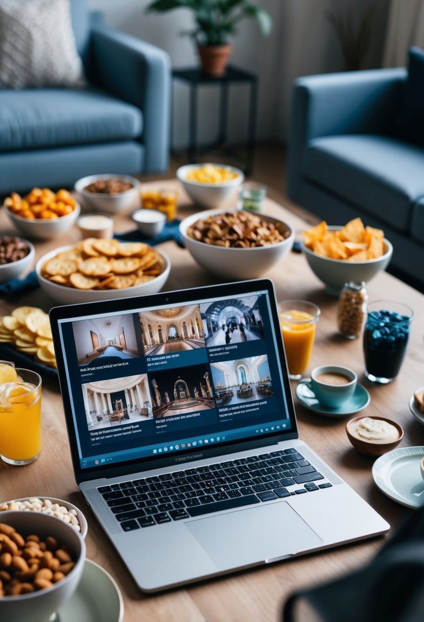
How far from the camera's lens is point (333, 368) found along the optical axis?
50.1 inches

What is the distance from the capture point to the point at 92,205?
2.08 meters

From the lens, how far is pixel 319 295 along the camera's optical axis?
1.68m

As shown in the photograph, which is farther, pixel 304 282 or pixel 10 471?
pixel 304 282

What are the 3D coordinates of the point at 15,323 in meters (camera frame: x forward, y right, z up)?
(1.40, -0.41, -0.02)

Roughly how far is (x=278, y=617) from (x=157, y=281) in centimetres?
89

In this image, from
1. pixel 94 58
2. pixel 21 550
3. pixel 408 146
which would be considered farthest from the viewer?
pixel 94 58

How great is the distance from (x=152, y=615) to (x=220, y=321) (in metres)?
0.46

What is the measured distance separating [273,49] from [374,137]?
5.88ft

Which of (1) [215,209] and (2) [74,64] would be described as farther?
(2) [74,64]

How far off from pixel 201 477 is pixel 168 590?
0.20m

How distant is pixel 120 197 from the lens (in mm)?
2043

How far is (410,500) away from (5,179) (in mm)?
2869

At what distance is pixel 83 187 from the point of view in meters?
2.11

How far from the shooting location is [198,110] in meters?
4.70

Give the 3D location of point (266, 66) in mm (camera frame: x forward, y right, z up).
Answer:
(4812, 388, 1731)

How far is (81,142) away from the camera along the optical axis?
3.50 metres

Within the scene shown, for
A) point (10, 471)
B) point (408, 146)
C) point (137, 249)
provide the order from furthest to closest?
point (408, 146) > point (137, 249) > point (10, 471)

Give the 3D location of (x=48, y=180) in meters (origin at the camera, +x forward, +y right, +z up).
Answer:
(3.46, -0.84, 0.67)

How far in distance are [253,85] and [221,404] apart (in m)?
3.59

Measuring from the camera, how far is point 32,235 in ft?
6.21

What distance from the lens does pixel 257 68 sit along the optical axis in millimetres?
4801

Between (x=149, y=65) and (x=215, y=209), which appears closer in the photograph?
(x=215, y=209)
